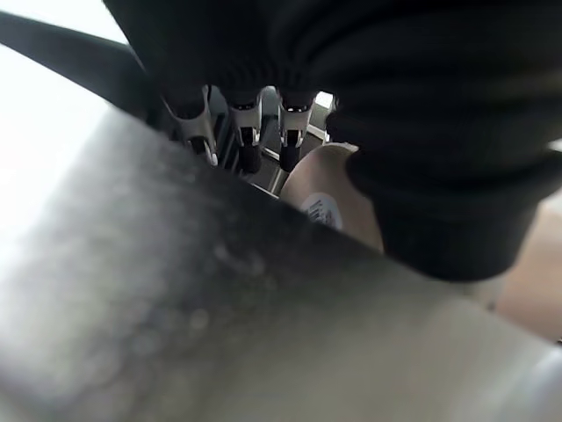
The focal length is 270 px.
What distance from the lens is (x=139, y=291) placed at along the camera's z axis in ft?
0.14

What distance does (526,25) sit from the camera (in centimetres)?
3.7

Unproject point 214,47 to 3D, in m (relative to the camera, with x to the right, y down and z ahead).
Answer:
(-0.017, -0.044, 0.067)

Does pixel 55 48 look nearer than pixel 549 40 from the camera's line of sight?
No

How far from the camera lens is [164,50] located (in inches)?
2.78

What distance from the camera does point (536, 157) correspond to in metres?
0.05

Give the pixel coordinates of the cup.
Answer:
(337,198)

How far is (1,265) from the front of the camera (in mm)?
42

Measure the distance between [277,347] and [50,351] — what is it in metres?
0.04

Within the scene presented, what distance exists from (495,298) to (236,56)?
0.277 ft

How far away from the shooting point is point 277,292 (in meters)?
0.05

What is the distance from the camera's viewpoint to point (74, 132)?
0.157ft

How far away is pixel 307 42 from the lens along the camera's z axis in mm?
52

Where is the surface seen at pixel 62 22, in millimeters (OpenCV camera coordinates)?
(-112, -103, 135)

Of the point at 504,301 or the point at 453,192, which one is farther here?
the point at 504,301

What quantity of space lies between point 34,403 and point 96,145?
4.3 centimetres

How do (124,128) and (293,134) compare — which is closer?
(124,128)

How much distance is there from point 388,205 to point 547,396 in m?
0.05
